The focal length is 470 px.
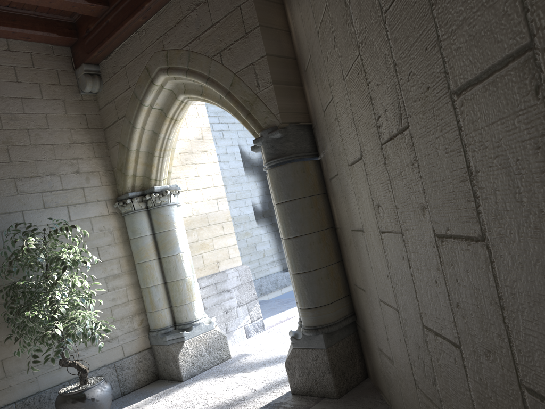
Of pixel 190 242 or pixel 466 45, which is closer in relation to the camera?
pixel 466 45

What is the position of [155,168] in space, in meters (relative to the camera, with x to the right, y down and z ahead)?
(-1.06, -0.53, 4.25)

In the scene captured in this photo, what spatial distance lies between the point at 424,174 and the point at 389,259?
26.3 inches

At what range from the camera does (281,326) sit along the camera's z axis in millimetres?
5401

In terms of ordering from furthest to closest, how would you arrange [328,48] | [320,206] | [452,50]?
1. [320,206]
2. [328,48]
3. [452,50]

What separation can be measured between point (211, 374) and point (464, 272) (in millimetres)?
3305

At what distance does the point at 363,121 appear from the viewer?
1.88 metres

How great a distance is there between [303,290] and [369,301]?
54 centimetres

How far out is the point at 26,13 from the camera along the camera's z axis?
12.7ft

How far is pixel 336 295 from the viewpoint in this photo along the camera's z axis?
3.05 m

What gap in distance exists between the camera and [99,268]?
4167 mm

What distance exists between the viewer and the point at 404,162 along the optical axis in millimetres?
1516

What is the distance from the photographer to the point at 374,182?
1926 millimetres

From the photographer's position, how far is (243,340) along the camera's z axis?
5.15 m

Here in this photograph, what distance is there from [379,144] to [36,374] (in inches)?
130

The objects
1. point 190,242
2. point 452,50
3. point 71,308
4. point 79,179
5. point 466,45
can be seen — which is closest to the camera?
point 466,45

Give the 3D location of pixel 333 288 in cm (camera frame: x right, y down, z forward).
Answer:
(40, 40, 305)

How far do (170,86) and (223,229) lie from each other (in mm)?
1867

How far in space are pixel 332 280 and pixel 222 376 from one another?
156 centimetres

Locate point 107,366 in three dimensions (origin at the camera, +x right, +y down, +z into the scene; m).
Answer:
(-1.42, 1.20, 4.06)

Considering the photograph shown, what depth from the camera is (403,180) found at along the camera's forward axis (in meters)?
1.56

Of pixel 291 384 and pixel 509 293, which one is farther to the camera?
pixel 291 384
